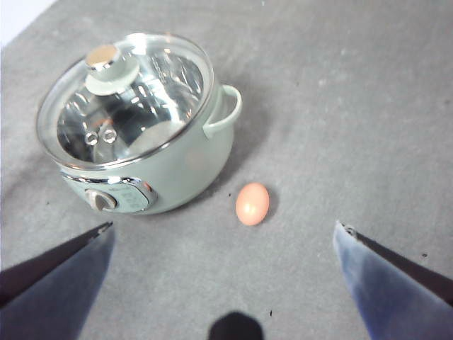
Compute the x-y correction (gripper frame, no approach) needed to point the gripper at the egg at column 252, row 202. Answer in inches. Right by 1.0 in; down by 4.4 in.
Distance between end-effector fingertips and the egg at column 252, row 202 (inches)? 10.6 in.
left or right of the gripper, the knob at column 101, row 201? Left.
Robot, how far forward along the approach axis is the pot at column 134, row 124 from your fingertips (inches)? 15.3 in.
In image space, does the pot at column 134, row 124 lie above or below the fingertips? Above.
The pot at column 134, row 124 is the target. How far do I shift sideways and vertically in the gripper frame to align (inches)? Left by 6.1 in; down by 1.8 in.
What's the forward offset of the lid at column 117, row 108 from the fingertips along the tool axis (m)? 0.377 m.
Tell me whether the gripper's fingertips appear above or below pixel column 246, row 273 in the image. Above.
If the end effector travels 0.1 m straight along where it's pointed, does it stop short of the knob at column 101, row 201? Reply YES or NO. YES.
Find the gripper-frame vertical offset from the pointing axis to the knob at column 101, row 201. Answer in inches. Down by 4.2 in.
